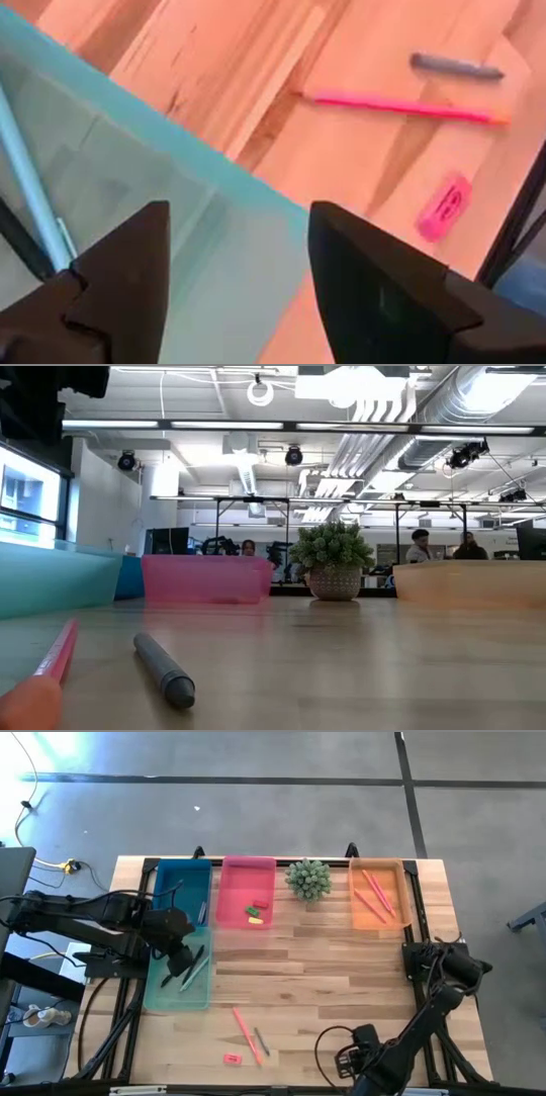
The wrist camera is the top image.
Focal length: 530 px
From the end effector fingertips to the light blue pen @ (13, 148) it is 17.6 centimetres.
